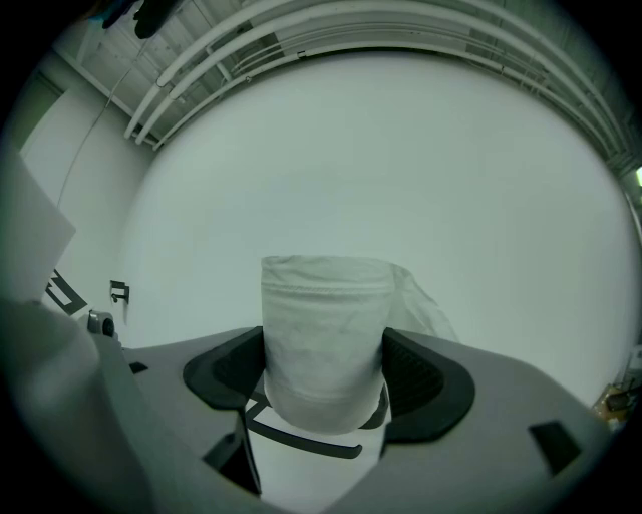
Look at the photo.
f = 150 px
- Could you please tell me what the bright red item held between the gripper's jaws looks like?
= It's whitish, not red.
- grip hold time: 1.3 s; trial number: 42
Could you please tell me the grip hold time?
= The grip hold time is 1.3 s.
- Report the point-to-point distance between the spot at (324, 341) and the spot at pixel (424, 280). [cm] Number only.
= 18.5
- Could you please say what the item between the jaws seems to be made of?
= Fabric, it seems.
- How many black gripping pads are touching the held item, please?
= Two.
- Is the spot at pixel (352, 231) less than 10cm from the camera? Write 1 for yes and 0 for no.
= 0
